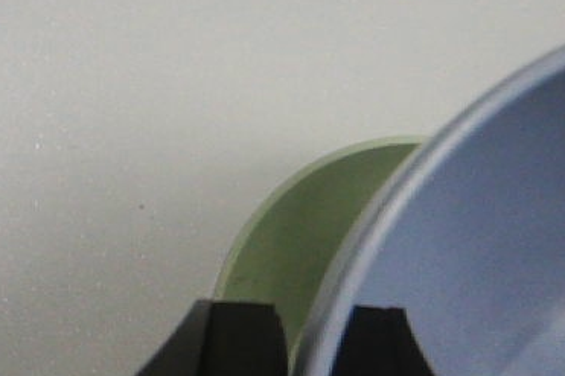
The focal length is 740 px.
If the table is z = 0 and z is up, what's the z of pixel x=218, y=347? 16.7 centimeters
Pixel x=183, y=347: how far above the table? 17.0 centimeters
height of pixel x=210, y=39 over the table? 0.0 centimeters
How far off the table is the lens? 27.4 centimeters
